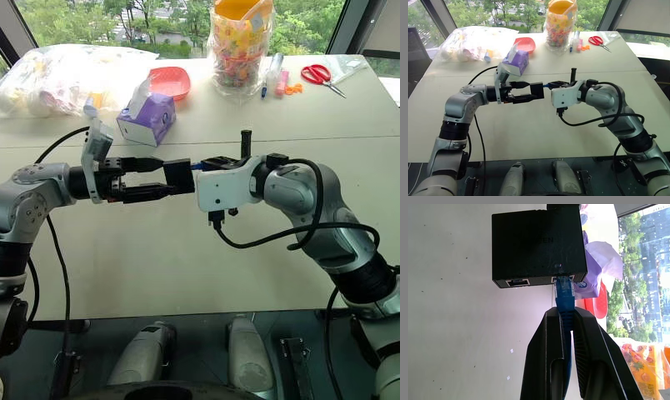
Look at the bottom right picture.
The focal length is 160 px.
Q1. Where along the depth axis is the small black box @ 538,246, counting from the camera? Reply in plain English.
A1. It's roughly 9.3 centimeters from the lens.

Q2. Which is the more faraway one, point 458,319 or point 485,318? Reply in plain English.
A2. Point 485,318 is the more distant one.

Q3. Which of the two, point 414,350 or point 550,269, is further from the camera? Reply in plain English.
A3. The farther one is point 414,350.

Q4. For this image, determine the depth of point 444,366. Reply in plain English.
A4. I'd estimate 13.9 centimeters.

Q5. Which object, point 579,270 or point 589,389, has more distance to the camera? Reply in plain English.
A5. Point 579,270 is the more distant one.

